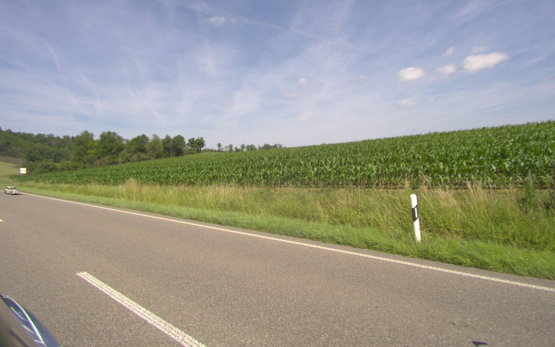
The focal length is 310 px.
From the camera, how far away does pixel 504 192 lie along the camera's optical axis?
8219mm

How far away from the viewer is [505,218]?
22.0 feet

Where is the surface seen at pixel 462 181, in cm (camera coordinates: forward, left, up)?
(1014, -602, -26)

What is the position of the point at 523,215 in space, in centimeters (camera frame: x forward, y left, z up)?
(663, -524, -86)

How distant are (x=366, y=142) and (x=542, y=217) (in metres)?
25.5

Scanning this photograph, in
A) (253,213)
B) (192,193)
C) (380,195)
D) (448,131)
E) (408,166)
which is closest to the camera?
(380,195)

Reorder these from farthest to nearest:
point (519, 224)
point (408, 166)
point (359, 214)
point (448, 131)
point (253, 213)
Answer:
point (448, 131) > point (408, 166) > point (253, 213) > point (359, 214) > point (519, 224)

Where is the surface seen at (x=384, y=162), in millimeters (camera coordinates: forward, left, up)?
(14236, -4893, 482)

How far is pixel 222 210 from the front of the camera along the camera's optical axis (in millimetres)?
11504

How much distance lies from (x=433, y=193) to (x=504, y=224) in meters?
2.62

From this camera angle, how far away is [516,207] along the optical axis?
7.07 meters

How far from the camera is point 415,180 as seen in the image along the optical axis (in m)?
12.2

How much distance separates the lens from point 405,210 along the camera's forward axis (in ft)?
26.0

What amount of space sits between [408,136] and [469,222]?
23481 mm

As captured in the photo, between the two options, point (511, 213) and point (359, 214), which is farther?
point (359, 214)

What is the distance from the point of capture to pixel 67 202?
17181 mm

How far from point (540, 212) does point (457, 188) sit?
287cm

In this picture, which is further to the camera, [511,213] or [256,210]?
[256,210]

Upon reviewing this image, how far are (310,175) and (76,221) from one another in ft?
28.7

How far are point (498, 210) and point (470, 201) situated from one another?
0.86 meters

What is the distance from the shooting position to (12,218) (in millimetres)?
10802

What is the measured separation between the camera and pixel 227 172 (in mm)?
18675

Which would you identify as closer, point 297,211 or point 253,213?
point 297,211
